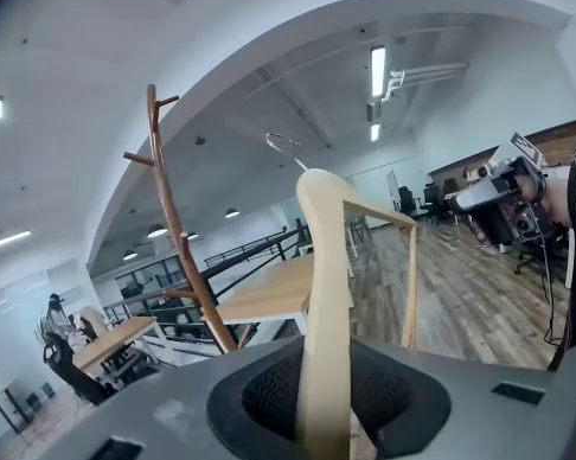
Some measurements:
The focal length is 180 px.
Need to know the nearer one: pixel (x=221, y=216) or pixel (x=455, y=228).
A. pixel (x=221, y=216)
B. pixel (x=455, y=228)
B
distance camera pixel (x=396, y=232)
A. 4.27 m
B. 2.13 m
C. 1.07 m
A
Any idea how far pixel (x=404, y=210) is from pixel (x=423, y=219)?
A. 2.66 m
B. 1.38 m
C. 0.72 m
D. 0.37 m
C
Is it pixel (x=241, y=204) or pixel (x=423, y=219) that's closer to the camera?
A. pixel (x=423, y=219)
B. pixel (x=241, y=204)
A
Please verify whether the lens is less than 6 m from pixel (x=353, y=126).
A. Yes
B. No
A
What's the depth of pixel (x=404, y=210) in this frame?
A. 5.07 m
B. 9.43 m
C. 17.53 m
D. 32.60 m
A
